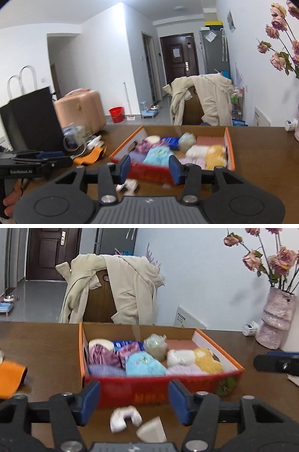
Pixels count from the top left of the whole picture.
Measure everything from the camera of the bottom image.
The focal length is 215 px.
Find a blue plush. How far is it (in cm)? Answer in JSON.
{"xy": [146, 364], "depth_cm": 41.1}
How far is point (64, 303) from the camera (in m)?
1.126
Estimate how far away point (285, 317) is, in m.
0.676
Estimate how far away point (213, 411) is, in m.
0.082
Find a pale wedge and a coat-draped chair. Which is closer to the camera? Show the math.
Pale wedge: pixel (152, 431), depth ≈ 28.8 cm
Coat-draped chair: pixel (107, 292), depth ≈ 117.1 cm
Comparison: 28.8 < 117.1
Answer: pale wedge
